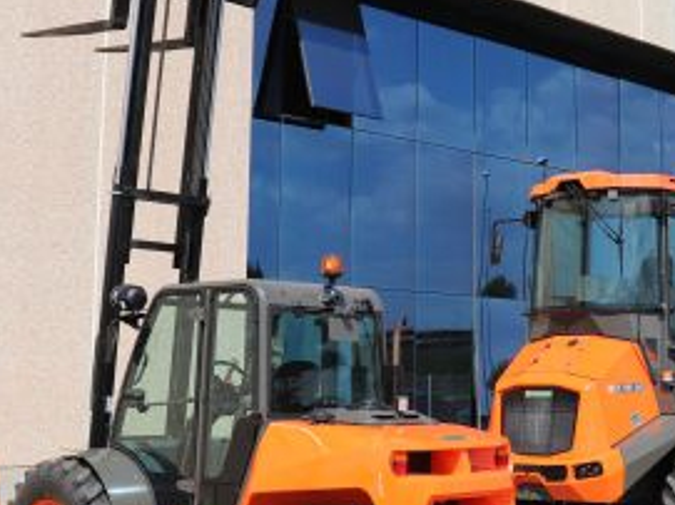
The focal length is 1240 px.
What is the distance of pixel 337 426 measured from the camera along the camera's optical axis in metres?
7.33

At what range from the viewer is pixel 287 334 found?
7702 mm

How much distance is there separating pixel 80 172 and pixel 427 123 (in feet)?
21.0

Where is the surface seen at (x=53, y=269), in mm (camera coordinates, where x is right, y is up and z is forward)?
(-2987, -185, 13327)

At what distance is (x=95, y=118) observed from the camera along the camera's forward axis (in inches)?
543

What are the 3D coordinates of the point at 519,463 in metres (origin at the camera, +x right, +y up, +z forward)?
(1.57, -1.83, 10.55)

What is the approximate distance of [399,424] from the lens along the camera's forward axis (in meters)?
7.52

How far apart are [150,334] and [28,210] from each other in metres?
5.44

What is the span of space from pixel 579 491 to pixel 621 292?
196 cm

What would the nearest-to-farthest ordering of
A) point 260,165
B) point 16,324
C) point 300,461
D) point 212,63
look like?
point 300,461 < point 212,63 < point 16,324 < point 260,165

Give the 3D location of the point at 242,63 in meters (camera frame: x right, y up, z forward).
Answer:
(-1.13, 2.29, 15.08)

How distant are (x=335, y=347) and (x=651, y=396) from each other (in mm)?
3857

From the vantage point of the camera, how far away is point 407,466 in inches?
277

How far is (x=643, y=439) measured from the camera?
10268mm

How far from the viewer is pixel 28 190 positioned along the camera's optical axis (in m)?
13.2

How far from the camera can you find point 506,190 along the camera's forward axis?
64.9 feet

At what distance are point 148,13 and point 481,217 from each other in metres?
11.4

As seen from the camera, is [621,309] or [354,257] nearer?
[621,309]

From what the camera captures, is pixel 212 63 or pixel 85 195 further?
pixel 85 195

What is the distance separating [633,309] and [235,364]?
4.58 metres

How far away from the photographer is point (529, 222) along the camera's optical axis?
11632 millimetres

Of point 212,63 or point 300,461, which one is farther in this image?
point 212,63

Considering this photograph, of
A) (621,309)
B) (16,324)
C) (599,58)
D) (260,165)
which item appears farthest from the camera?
(599,58)
